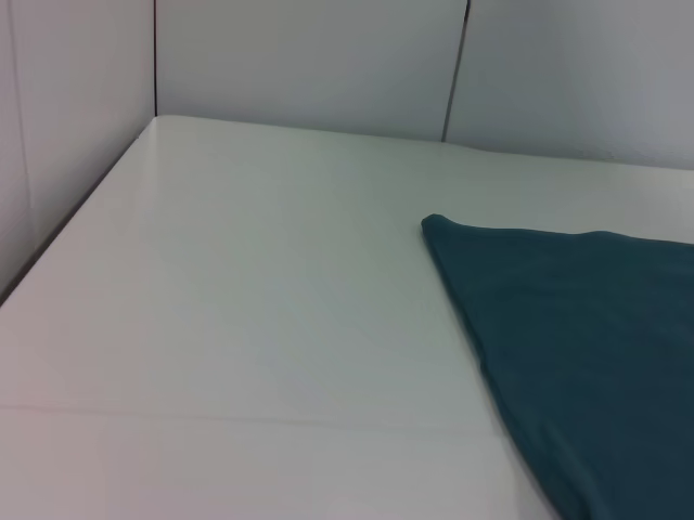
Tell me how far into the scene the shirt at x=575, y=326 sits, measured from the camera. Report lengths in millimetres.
483 millimetres
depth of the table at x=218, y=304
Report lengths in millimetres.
457 millimetres
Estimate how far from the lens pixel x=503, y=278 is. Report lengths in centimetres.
53.6 centimetres
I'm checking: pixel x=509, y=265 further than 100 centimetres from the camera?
No
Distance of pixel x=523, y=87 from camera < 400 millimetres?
No
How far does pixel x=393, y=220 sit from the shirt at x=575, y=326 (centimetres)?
21.0 centimetres
